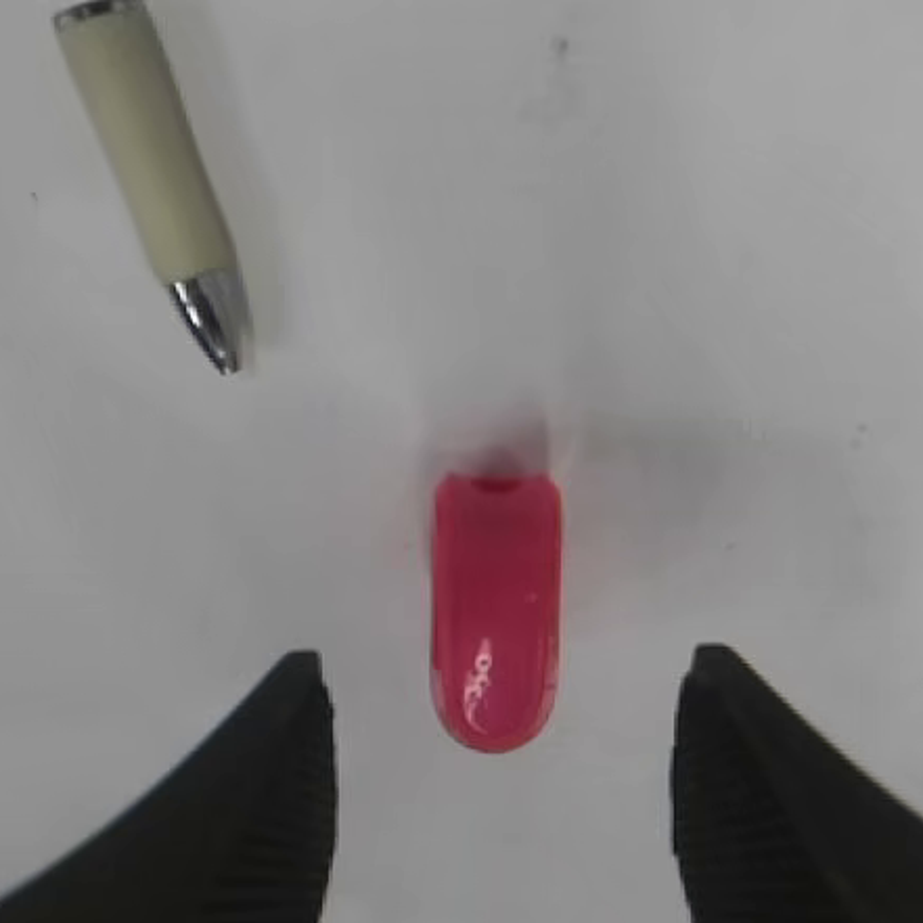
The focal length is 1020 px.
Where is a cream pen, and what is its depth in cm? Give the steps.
Pixel: (153, 168)
Edges: (126, 200), (205, 167)
Span in the image = sqrt((205 - 126)^2 + (200 - 167)^2) = 86 px
True span: about 1.3 cm
Depth = focal length * true span / span in the image = 1020 * 1.3 / 86 = 15.4 cm
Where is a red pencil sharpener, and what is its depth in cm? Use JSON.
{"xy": [499, 605], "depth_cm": 14.9}
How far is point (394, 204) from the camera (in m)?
0.163
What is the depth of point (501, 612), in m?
0.149
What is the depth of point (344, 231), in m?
0.164
